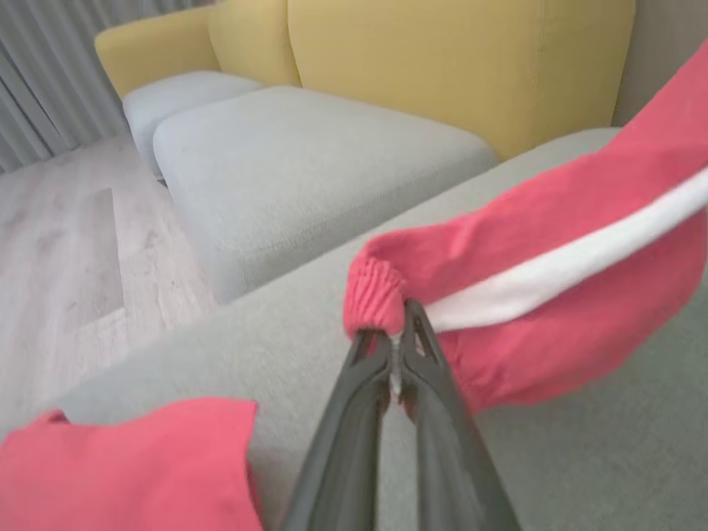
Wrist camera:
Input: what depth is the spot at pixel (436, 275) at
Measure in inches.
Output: ~4.9 in.
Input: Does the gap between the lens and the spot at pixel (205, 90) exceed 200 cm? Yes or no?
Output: No.
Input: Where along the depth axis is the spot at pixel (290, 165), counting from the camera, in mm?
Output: ~684 mm.
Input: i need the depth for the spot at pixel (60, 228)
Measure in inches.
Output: ~65.6 in.
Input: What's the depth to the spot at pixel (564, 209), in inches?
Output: ~5.0 in.
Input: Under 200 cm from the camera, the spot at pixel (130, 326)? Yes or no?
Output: Yes.
